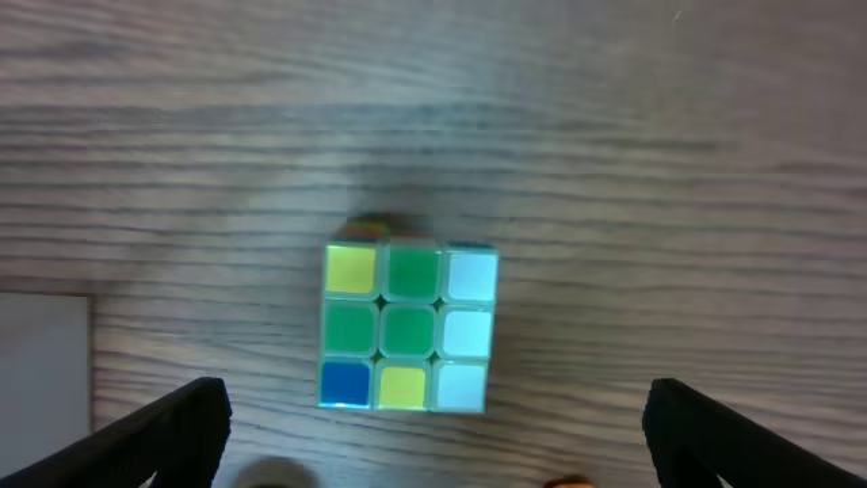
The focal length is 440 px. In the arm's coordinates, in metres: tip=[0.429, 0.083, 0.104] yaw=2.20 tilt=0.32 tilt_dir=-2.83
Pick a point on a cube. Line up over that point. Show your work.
Cube: pixel (458, 385)
Going straight down, the gripper lands at: (414, 329)
Offset right in the image: about 0.014 m
Offset up in the image: about -0.019 m
Image right, in the arm's axes = (cos(yaw), sin(yaw)) = (cos(2.20), sin(2.20)) = (-0.589, 0.808)
Image up, in the arm's axes = (-sin(yaw), cos(yaw)) = (-0.808, -0.589)
Move = offset right * image right + offset up * image up = 0.014 * (-0.589, 0.808) + (-0.019) * (-0.808, -0.589) = (0.007, 0.023) m
Target = tip + move = (0.429, 0.083) + (0.007, 0.023) = (0.436, 0.106) m
Length of the move = sqrt(0.007^2 + 0.023^2) = 0.024 m
Lined up before the move (within 0.02 m)? 0.024 >= 0.02, so no
